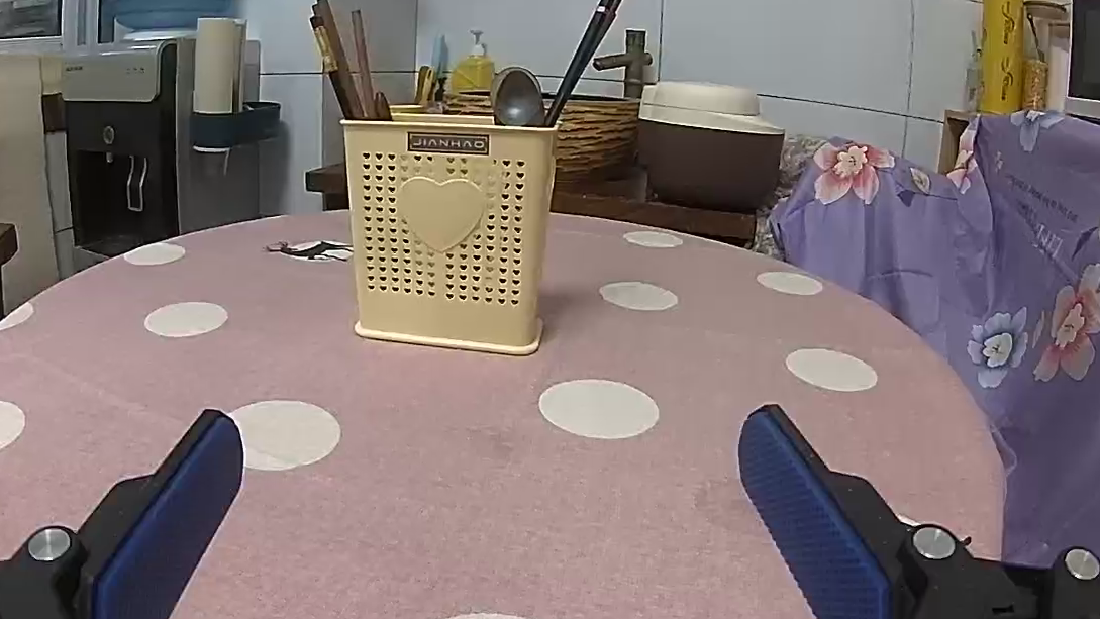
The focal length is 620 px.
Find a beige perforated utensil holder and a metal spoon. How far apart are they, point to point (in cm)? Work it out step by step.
Beige perforated utensil holder: at (446, 197), depth ≈ 39.9 cm
Metal spoon: at (514, 96), depth ≈ 42.1 cm
Offset across the image ≈ 8.4 cm
Depth offset = 42.1 − 39.9 = 2.2 cm
Distance = √(offset across the image² + depth offset²) = √(8.4² + 2.2²) = 8.7 cm
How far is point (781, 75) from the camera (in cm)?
123.4
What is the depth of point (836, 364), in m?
0.402
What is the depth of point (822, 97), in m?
1.214
